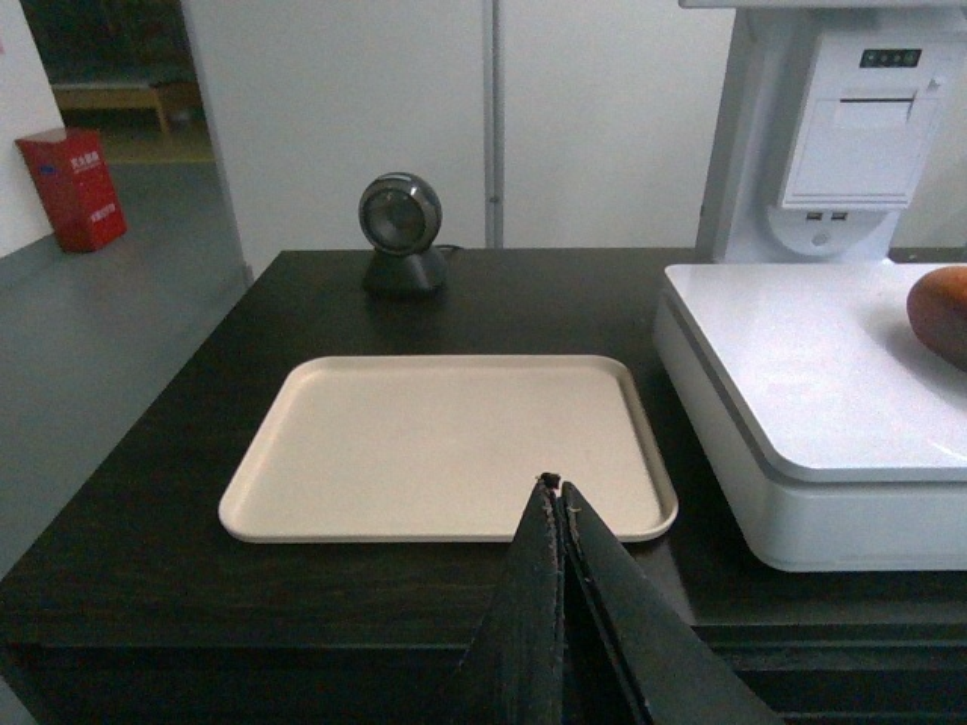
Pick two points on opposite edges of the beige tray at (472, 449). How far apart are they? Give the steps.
Real size ≈ 30.3 cm
Edges: (250, 449), (656, 449)
Apparent size = 656 - 250 = 406 px
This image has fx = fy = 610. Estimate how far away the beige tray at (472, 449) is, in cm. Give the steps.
Depth = focal length · real size / apparent size = 610 · 30.3 / 406 = 45.5 cm
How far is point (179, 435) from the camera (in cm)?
48.2
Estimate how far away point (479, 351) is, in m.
0.595
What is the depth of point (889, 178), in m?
0.549
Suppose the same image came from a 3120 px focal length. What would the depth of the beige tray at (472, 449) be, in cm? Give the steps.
Depth = focal length · real size / apparent size = 3120 · 30.3 / 406 = 232.8 cm
